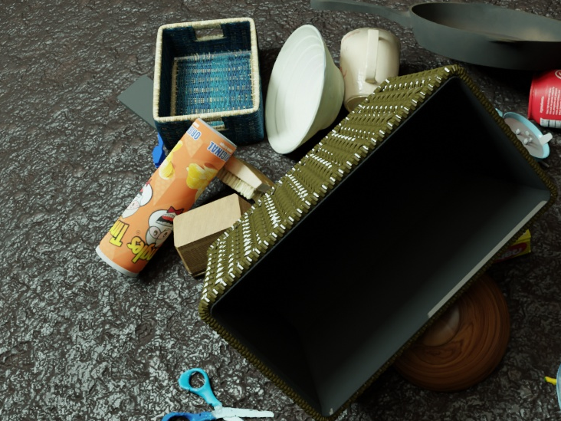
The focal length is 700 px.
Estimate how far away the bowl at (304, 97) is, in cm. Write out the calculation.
Edges: (313, 25), (282, 153)
Actual size ~ 18.0 cm
Size in the image = sqrt((313 - 282)**2 + (153 - 25)**2) = 132 px
Distance from the camera = focal length * actual size / size in the image = 700 * 18.0 / 132 = 95.5 cm
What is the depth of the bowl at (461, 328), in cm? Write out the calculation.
Edges: (411, 383), (502, 293)
Actual size ~ 13.8 cm
Size in the image = sqrt((502 - 411)**2 + (383 - 293)**2) = 128 px
Distance from the camera = focal length * actual size / size in the image = 700 * 13.8 / 128 = 75.5 cm
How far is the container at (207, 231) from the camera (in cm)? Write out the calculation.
Edges: (239, 195), (186, 270)
Actual size ~ 11.5 cm
Size in the image = sqrt((239 - 186)**2 + (270 - 195)**2) = 92 px
Distance from the camera = focal length * actual size / size in the image = 700 * 11.5 / 92 = 87.5 cm
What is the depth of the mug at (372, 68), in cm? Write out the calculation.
Edges: (353, 29), (353, 110)
Actual size ~ 11.0 cm
Size in the image = 110 - 29 = 81 px
Distance from the camera = focal length * actual size / size in the image = 700 * 11.0 / 81 = 95.1 cm
